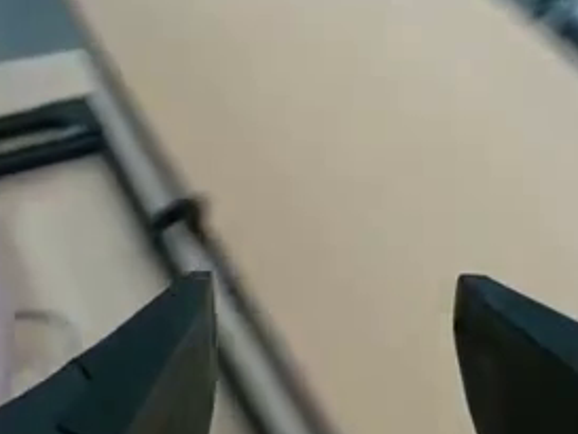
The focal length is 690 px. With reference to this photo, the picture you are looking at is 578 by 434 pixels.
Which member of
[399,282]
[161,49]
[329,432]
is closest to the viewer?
[329,432]

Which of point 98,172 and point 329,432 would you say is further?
point 98,172

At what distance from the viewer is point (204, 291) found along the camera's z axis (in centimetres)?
9.7

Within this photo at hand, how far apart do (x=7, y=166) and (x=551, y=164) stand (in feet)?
2.29

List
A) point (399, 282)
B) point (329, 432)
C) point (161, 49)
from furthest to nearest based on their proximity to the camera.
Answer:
point (161, 49) > point (399, 282) > point (329, 432)

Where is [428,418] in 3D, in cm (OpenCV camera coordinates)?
(12.9, 18.6, 64.4)

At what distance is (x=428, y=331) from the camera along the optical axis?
0.71 metres

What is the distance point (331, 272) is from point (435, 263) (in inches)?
4.93

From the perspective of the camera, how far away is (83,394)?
66 mm

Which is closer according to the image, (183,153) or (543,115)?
(183,153)

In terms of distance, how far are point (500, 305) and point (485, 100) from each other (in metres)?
0.98

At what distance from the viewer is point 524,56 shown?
1.13 metres

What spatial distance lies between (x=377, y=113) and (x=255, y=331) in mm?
406

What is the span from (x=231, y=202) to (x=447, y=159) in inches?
12.23

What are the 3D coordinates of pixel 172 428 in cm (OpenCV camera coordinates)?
(-1.4, 2.5, 8.1)

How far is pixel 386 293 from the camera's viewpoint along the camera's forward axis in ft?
2.41

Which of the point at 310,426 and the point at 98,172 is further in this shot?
the point at 98,172

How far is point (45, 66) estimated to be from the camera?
0.84 meters

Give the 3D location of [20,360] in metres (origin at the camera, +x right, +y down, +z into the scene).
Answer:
(-0.233, 0.124, 0.592)

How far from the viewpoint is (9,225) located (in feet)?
2.25

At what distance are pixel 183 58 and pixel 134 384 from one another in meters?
0.91

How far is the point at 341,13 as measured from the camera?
3.625 feet

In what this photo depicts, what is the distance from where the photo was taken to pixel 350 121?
36.24 inches
